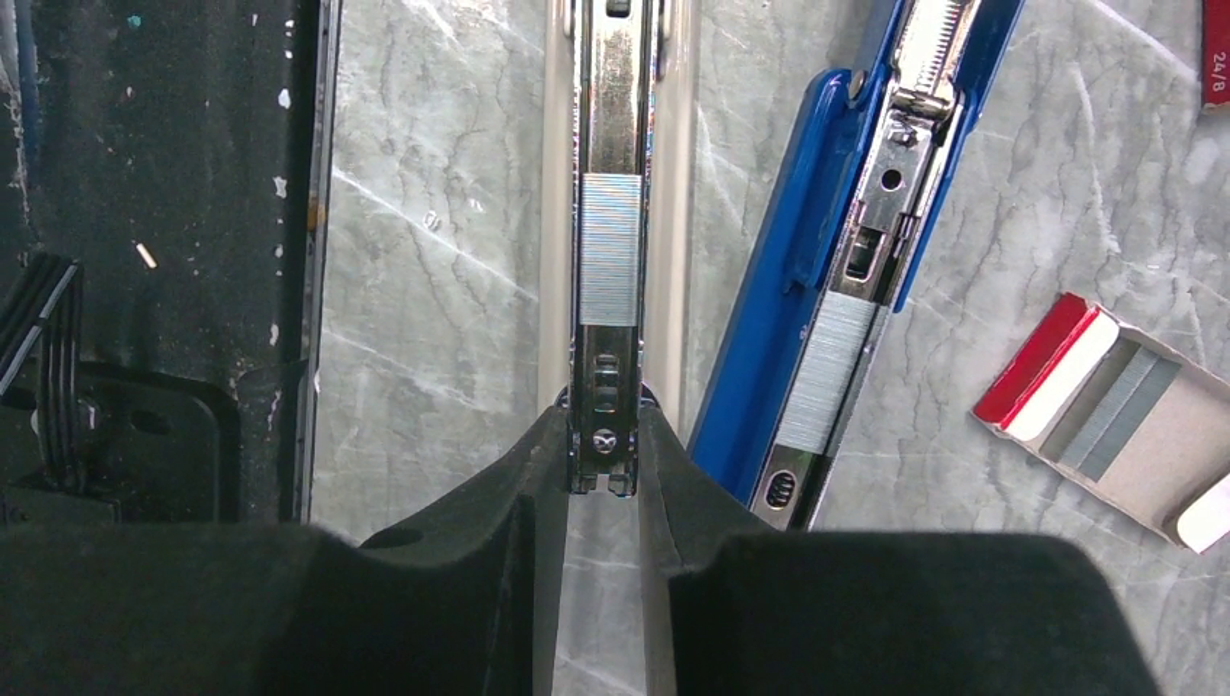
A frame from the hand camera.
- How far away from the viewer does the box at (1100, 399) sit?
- In this image, the depth of the box at (1100, 399) is roughly 15.6 cm.
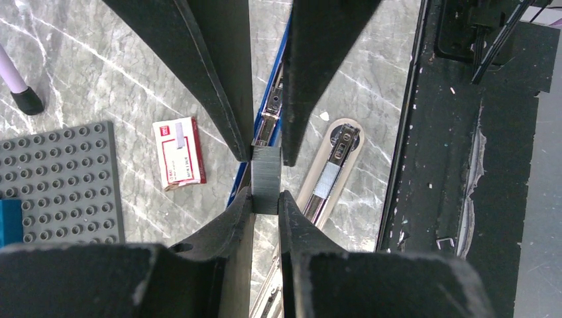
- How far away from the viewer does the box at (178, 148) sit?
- In this image, the depth of the box at (178, 148) is roughly 27.7 cm.
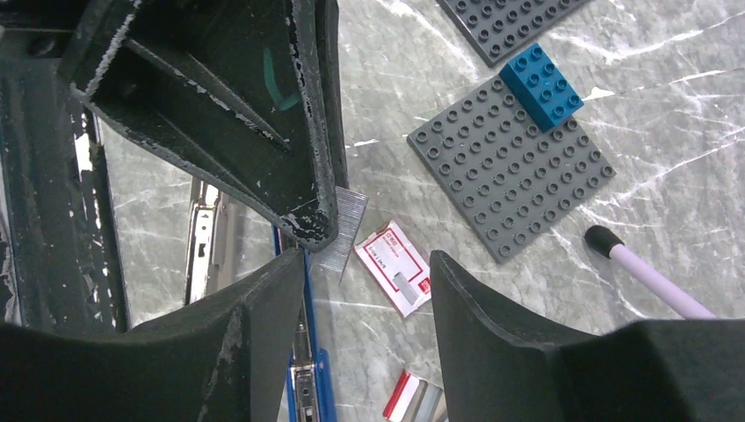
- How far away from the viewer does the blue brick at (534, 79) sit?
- In this image, the depth of the blue brick at (534, 79) is roughly 30.3 cm.
